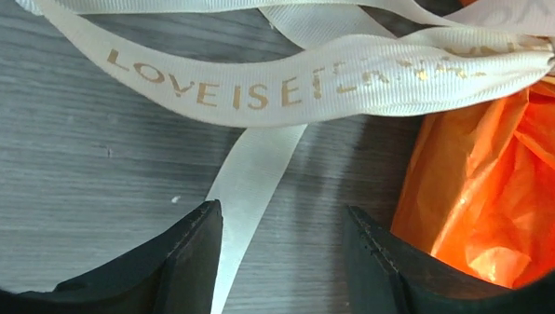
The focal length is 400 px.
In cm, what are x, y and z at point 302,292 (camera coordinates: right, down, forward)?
(1.2, 6.3, 18.7)

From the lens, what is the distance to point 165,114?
5.52 inches

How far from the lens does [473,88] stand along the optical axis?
0.113m

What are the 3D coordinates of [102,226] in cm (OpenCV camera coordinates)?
(-6.3, 2.5, 14.6)

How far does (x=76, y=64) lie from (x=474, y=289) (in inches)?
4.89

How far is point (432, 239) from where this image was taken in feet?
0.452

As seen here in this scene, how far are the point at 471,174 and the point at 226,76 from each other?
0.086 metres

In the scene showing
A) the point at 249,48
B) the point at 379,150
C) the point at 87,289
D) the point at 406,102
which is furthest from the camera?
the point at 379,150

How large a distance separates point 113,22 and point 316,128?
81 mm

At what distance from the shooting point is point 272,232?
17.0 cm

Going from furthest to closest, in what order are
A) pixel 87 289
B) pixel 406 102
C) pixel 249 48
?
pixel 249 48, pixel 406 102, pixel 87 289

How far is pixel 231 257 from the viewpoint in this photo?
0.168m

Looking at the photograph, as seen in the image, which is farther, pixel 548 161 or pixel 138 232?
pixel 138 232

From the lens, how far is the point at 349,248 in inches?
5.03

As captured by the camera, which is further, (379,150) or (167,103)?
(379,150)

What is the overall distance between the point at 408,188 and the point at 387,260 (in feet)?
0.250

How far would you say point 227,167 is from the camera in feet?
0.505

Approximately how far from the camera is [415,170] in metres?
0.156

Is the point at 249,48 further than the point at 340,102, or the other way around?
the point at 249,48

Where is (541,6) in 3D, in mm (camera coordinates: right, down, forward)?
(68, -39, 102)

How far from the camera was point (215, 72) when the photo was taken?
0.133 m

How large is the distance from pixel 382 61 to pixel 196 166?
76mm

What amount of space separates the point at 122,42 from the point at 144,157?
3.9 cm
